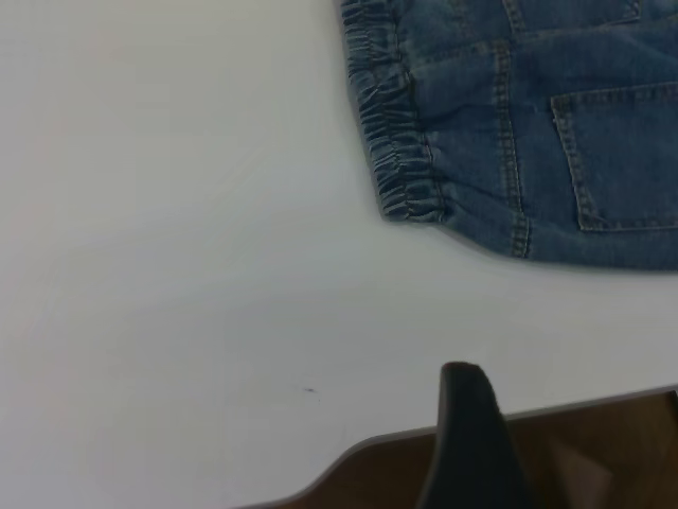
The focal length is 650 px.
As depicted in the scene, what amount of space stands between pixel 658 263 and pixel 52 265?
0.402 m

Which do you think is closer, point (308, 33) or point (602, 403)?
point (602, 403)

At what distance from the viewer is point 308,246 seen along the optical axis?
44.6cm

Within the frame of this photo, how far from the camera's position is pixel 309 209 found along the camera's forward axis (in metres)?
0.462

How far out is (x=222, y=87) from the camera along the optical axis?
20.22 inches

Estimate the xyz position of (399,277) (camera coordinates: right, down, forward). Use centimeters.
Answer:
(3.6, 1.0, 43.3)

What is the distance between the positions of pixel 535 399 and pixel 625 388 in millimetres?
55

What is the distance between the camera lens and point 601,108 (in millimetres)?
480

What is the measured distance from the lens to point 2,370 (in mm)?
400

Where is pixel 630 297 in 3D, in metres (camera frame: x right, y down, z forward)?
(0.184, 0.023, 0.422)

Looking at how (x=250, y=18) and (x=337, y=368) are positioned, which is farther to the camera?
(x=250, y=18)

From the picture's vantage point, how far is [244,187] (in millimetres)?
471

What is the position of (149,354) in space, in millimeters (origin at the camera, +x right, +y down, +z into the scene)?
(-122, 58, 405)

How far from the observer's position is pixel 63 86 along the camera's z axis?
0.512 metres

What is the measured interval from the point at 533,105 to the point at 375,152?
0.412 feet

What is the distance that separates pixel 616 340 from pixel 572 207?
9.6cm

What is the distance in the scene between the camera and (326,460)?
36.9 centimetres

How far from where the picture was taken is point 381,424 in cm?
38.0

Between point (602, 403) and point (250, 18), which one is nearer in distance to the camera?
point (602, 403)

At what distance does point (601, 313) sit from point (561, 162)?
11.3cm

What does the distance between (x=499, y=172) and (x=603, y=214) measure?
0.246 ft
